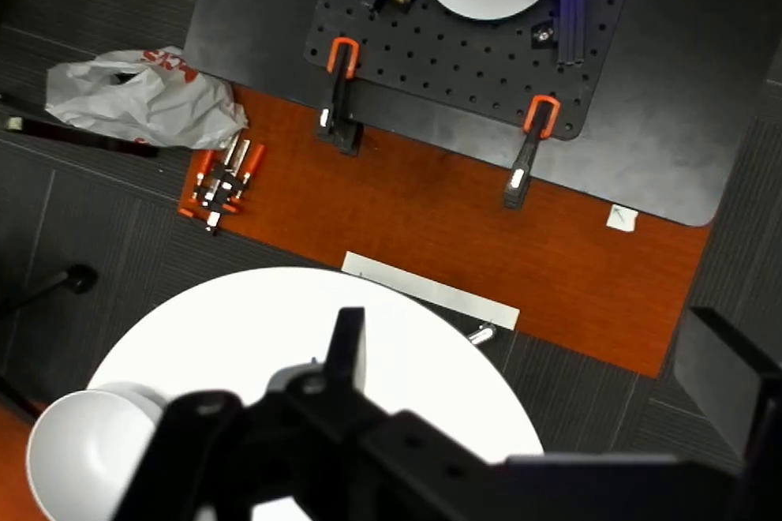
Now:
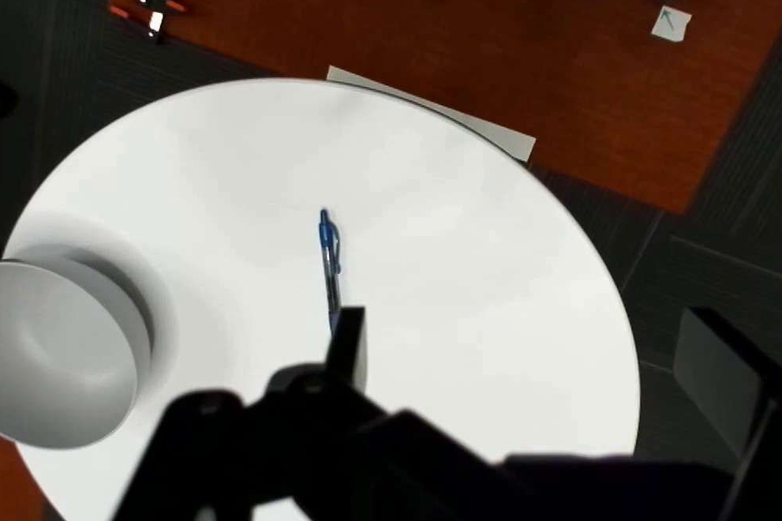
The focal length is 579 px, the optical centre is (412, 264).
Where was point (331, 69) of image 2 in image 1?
[348, 254]
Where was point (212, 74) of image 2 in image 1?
[253, 259]
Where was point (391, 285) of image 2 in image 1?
hidden
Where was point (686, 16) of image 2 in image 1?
[634, 212]
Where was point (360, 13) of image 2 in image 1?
[372, 212]
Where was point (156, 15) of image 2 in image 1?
[214, 214]
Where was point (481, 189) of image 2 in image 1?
[419, 342]
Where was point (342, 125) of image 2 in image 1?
[325, 298]
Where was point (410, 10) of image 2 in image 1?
[412, 210]
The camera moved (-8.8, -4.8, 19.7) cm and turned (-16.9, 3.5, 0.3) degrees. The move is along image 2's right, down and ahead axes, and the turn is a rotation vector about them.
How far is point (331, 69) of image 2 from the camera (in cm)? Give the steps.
Same point in image 1: (348, 254)
Lens distortion: small
Corrected for the turn = (348, 254) rotated by (16.9, -3.5, -0.3) degrees = (307, 77)
Parallax in x = 307 - 331 = -24 px
Pixels from centre = 307 - 412 = -105 px
Depth = (focal length × move right - pixels from centre × move ahead) / parallax = (579 × (-8.8) - (-105) × 19.7) / (-24) = (-5095.2 - (-2068.5)) / (-24) = -3026.7 / (-24) = 126.1 cm
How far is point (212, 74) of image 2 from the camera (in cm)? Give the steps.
Same point in image 1: (253, 259)
Lens distortion: small
Corrected for the turn = (253, 259) rotated by (16.9, -3.5, -0.3) degrees = (205, 82)
Parallax in y = 82 - 74 = 8 px, too small to triangulate
Depth by eye ≈ 127.6 cm
